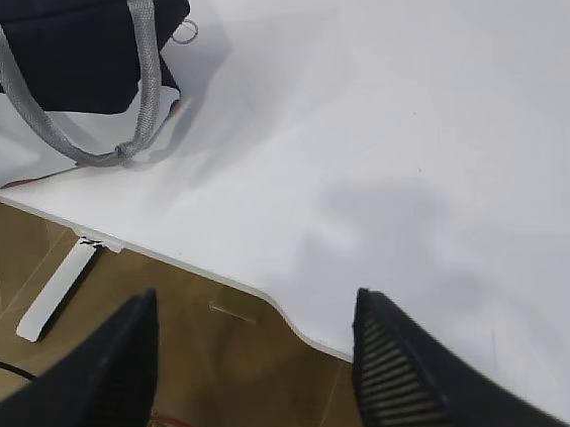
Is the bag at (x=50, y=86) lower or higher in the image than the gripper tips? In the image, the bag at (x=50, y=86) appears higher than the gripper tips.
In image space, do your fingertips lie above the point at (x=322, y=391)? Yes.
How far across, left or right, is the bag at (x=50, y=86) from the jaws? I'd say 155 millimetres to the left.
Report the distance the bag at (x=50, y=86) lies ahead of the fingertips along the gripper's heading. 310 millimetres more.
